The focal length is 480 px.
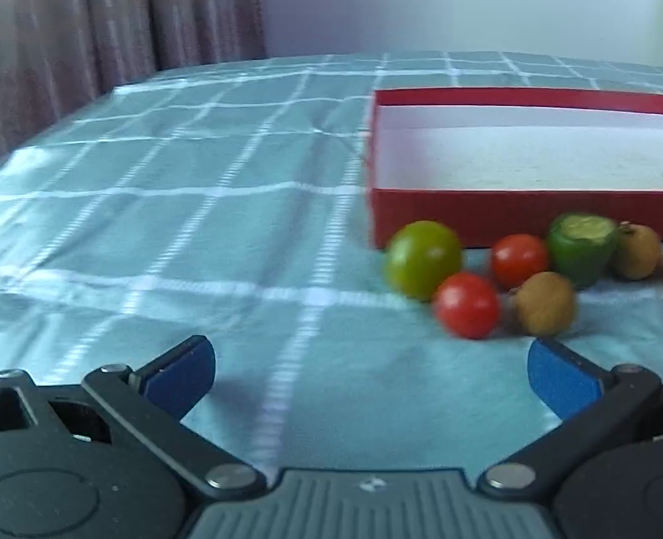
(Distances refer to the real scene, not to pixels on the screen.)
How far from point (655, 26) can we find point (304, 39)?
99.5cm

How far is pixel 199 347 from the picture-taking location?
0.135m

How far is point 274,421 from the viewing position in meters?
0.156

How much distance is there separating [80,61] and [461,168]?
861 mm

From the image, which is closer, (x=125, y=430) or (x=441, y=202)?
(x=125, y=430)

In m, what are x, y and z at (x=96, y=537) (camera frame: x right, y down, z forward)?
(-0.031, 0.035, 0.049)

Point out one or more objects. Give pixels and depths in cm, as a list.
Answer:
- green-yellow round fruit (423, 259): 19.4 cm
- brown rough-skinned ball (545, 303): 17.2 cm

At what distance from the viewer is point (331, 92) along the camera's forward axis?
0.497 m

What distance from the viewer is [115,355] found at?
0.183m

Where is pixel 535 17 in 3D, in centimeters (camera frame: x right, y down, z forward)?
(51.2, -63.6, 100.8)

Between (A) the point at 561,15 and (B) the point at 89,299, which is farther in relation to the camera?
(A) the point at 561,15

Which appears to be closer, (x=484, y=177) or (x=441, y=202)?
(x=441, y=202)

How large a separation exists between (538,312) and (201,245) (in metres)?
0.179

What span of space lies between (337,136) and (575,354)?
30.8 centimetres

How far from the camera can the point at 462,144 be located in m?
0.346

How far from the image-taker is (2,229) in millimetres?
300

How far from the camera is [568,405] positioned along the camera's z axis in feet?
0.357

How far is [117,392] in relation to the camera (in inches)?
3.49
